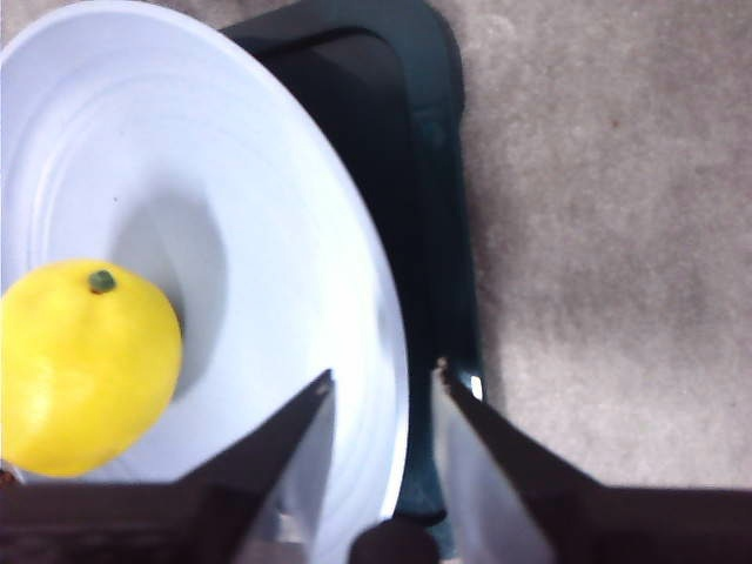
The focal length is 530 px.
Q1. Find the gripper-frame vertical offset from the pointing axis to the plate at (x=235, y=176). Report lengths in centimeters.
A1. For the arm to point straight at the plate at (x=235, y=176), its up/down shift in the gripper's own frame is 4.5 centimeters up.

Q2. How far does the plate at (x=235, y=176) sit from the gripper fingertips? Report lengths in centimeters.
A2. I'd put it at 8.0 centimeters.

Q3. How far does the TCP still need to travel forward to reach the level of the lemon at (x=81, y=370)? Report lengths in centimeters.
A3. That'd be 1.6 centimeters.

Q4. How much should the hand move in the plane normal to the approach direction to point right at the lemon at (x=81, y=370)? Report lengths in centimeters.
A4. 7.9 centimeters to the left and 0.1 centimeters up to line up with the lemon at (x=81, y=370).

